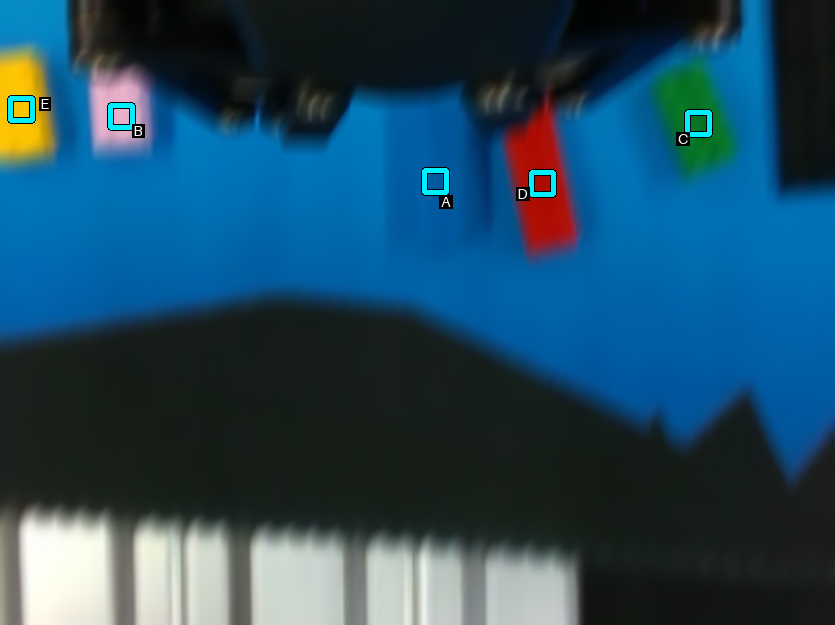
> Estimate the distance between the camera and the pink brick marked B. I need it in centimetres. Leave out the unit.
32.2
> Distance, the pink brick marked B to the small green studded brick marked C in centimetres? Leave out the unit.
18.0
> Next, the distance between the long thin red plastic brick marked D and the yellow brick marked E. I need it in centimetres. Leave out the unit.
16.9
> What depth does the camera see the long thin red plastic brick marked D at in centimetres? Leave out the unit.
31.6
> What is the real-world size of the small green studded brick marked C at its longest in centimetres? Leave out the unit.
3.1
